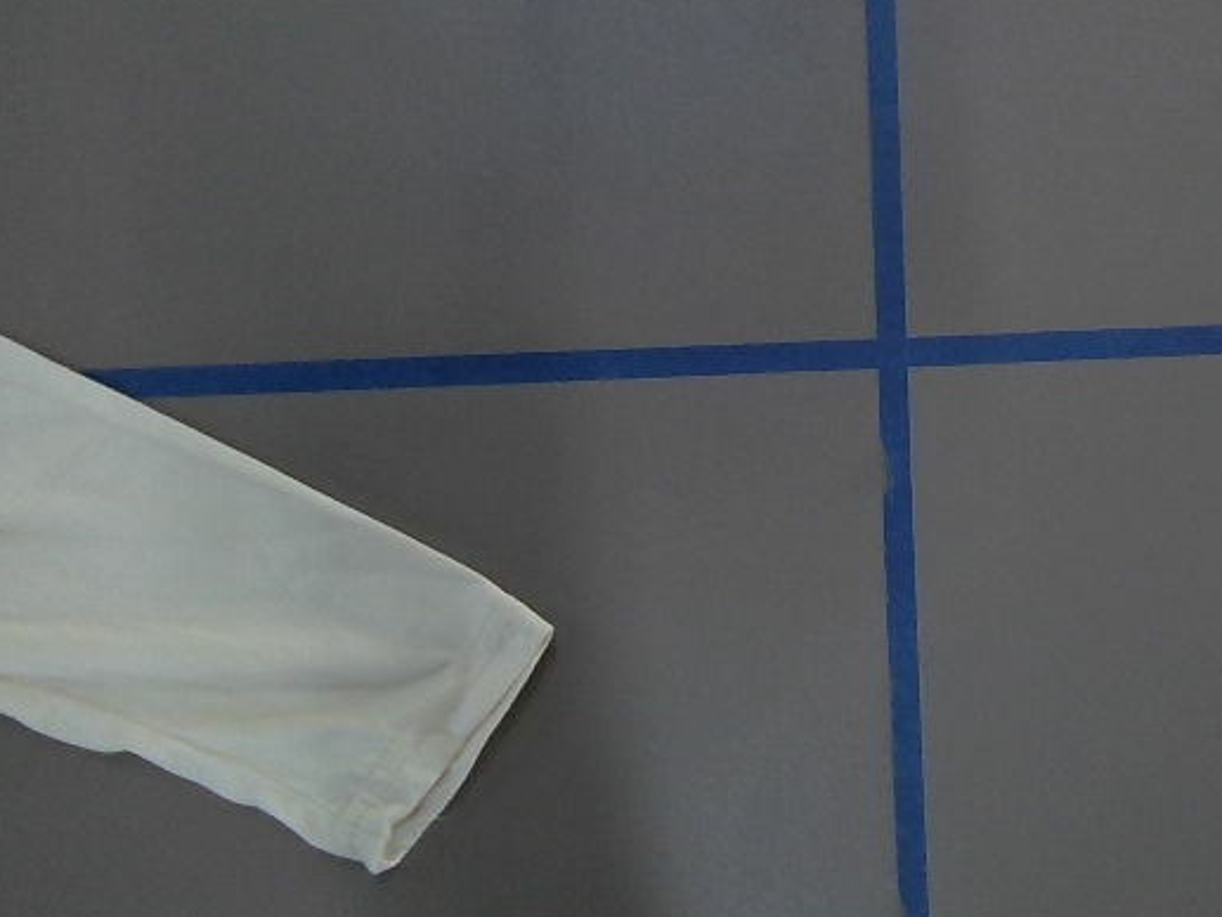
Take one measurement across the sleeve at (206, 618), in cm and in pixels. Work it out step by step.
True size ≈ 10.0 cm
Endpoints: (140, 757), (278, 471)
Apparent size = √((278 − 140)² + (757 − 471)²) = 318 px
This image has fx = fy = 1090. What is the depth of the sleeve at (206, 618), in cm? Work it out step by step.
Depth = focal length × true size / apparent size = 1090 × 10.0 / 318 = 34.3 cm
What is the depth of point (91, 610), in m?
0.35
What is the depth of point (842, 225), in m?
0.36
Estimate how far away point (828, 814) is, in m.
0.36
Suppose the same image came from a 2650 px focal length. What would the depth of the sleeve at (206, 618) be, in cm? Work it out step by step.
Depth = focal length × true size / apparent size = 2650 × 10.0 / 318 = 83.3 cm
